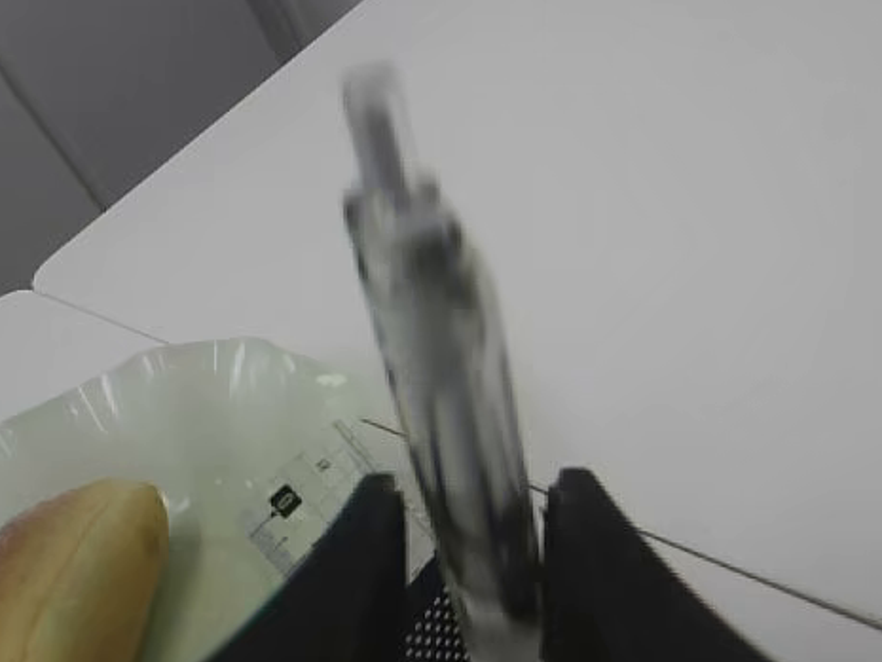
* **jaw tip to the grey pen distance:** 1.0 cm
